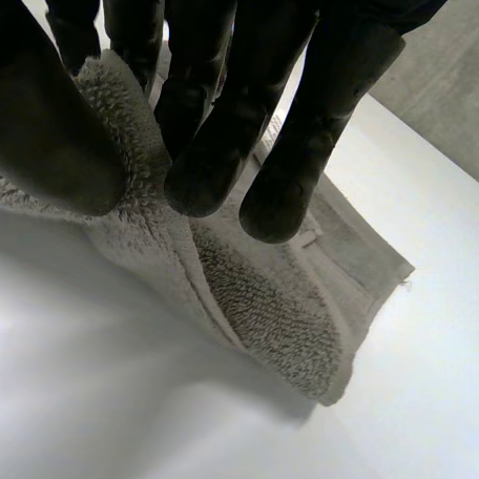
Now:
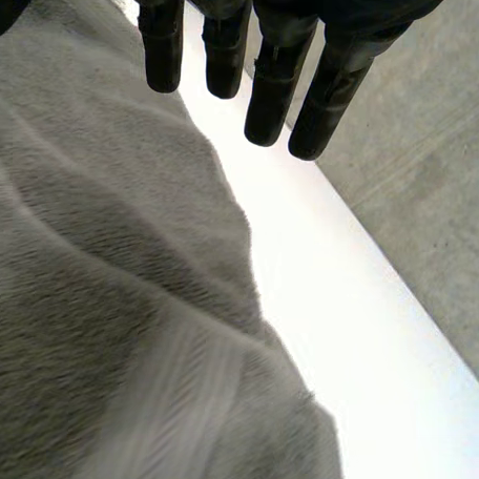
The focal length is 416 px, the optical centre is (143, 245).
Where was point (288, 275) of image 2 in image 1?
[363, 190]
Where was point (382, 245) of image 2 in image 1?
[437, 143]
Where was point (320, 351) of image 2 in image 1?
[405, 243]
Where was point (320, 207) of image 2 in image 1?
[374, 125]
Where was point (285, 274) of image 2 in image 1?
[360, 190]
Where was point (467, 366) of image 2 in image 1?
out of view
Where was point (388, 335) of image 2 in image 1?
[459, 219]
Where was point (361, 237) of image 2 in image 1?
[417, 142]
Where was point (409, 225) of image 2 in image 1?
[459, 119]
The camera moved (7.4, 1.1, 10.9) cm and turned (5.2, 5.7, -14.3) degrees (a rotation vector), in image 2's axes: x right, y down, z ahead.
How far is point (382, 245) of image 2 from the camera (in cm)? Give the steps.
In image 1: (437, 143)
Lens distortion: too large to triangulate
Depth by eye ≈ 57.0 cm
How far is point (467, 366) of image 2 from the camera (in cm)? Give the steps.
In image 1: out of view, so can't triangulate
Depth by eye ≈ 48.9 cm
